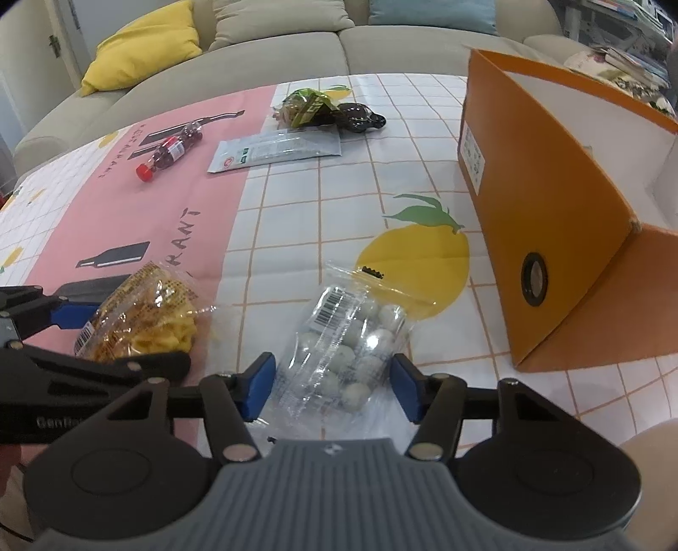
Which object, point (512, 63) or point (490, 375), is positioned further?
point (512, 63)

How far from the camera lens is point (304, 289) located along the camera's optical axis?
0.674 feet

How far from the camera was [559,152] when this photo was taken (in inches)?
4.06

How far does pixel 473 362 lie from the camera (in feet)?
0.544

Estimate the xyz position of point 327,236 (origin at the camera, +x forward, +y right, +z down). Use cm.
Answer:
(23.1, -0.5, -3.7)

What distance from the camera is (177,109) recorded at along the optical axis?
475 millimetres

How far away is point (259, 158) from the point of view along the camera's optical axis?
0.299 m

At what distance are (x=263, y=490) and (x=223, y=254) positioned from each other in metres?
0.209

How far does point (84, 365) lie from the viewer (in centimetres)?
10.0

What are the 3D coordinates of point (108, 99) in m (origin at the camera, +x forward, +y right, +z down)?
(0.694, -0.732, -0.606)

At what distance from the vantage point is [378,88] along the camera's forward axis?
0.409 m

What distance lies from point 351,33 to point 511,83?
83.4cm

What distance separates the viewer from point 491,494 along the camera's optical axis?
0.043 meters

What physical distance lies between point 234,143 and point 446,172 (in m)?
0.233

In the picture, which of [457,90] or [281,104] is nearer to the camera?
[281,104]

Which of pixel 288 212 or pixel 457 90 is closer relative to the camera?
pixel 288 212

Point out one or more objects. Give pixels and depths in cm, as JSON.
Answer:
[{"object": "open orange box", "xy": [551, 212], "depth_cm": 11.8}, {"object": "flat grey sachet", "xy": [276, 148], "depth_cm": 30.3}, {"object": "yellow cushion", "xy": [140, 47], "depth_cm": 67.5}, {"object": "red cap", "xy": [145, 172], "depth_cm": 30.3}, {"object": "tablecloth", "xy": [318, 212], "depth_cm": 24.7}]

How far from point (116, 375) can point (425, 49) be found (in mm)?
770
